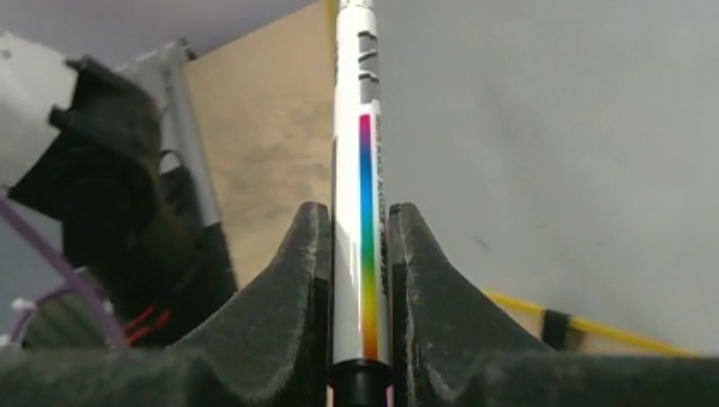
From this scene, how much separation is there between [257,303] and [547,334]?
295 millimetres

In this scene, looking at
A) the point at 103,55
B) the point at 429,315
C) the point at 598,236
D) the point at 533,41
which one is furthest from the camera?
the point at 103,55

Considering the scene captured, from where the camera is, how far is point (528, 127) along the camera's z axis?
1.064ft

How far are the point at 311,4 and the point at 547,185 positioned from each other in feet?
1.396

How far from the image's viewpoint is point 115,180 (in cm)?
39.2

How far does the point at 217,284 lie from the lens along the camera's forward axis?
48.3 cm

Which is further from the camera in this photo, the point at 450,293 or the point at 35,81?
the point at 35,81

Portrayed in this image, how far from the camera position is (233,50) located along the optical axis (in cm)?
68.7

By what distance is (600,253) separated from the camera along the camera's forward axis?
0.333 metres

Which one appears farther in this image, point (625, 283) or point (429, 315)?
point (625, 283)

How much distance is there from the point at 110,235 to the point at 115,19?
34.6 cm

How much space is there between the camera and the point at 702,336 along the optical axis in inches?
12.66

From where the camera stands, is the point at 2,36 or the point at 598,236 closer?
the point at 598,236

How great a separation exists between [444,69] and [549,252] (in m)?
0.099

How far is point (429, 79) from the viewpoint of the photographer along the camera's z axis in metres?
0.344

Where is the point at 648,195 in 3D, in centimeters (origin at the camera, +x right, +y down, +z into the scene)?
(11.9, -0.3, 30.5)

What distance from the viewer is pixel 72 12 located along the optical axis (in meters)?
0.669

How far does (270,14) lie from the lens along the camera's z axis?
72.0 cm

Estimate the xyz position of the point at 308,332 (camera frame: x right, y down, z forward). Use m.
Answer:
(-0.006, 0.015, 0.089)

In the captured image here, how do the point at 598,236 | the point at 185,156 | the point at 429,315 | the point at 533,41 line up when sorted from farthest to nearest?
the point at 185,156
the point at 598,236
the point at 533,41
the point at 429,315

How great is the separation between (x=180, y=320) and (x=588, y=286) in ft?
0.830

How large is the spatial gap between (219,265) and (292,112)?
6.08 inches

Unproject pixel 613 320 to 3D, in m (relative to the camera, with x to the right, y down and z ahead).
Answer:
(0.118, 0.054, 0.347)
